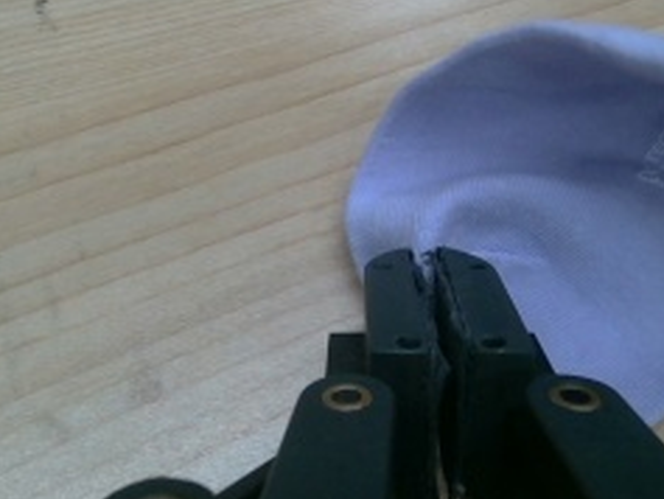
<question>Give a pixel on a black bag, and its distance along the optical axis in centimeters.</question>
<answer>Not in the image</answer>
<question>i need the depth for the cloth at [584, 197]
(Unit: centimeters) No need to be exact.</question>
<answer>12</answer>
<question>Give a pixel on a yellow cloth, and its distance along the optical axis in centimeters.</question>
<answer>No yellow cloth in view</answer>
